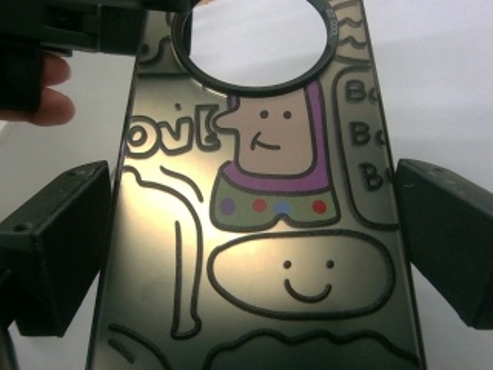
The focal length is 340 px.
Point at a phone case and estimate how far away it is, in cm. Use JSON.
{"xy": [256, 279], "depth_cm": 7.5}
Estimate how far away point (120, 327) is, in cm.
7.6
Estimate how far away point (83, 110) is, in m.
0.272
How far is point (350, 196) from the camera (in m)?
0.079
